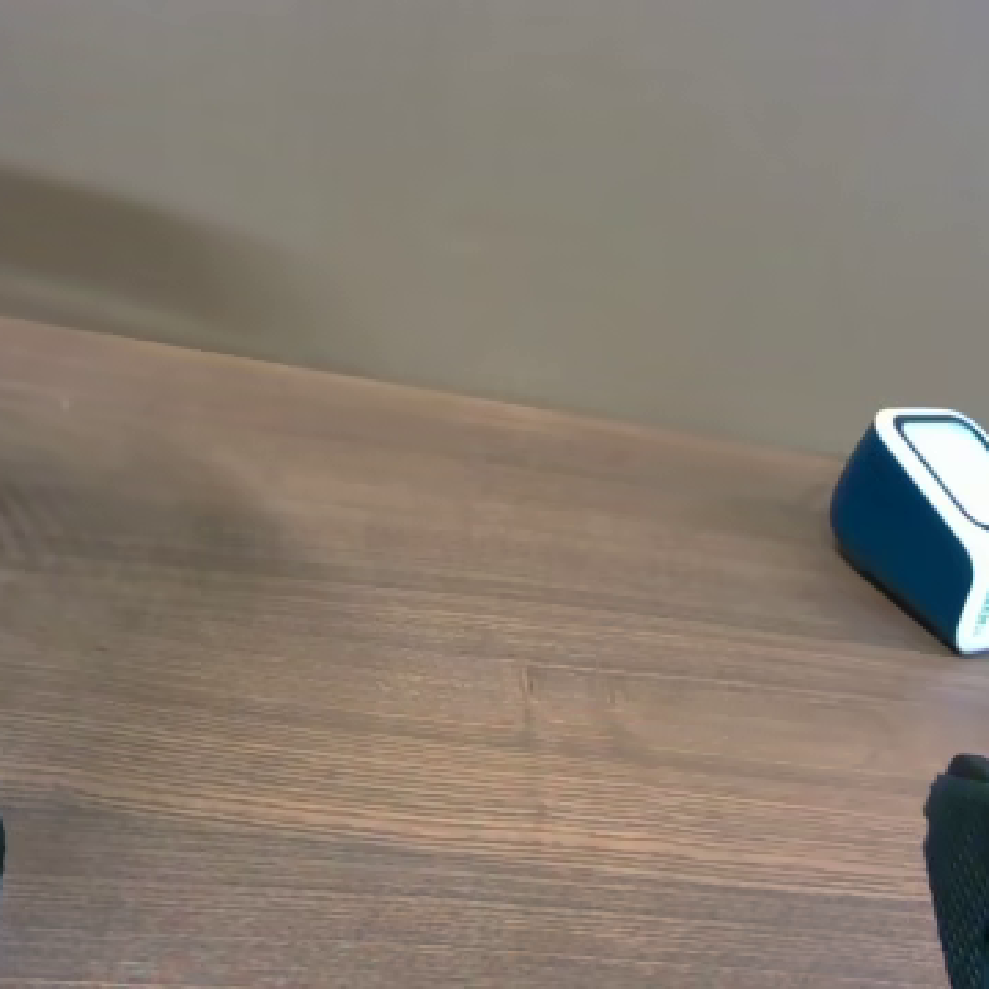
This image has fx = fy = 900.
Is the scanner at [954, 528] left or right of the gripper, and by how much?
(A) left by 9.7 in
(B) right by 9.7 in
(B) right by 9.7 in
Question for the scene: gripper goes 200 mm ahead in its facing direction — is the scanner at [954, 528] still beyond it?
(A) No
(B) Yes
(B) Yes
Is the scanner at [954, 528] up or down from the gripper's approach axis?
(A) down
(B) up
(A) down
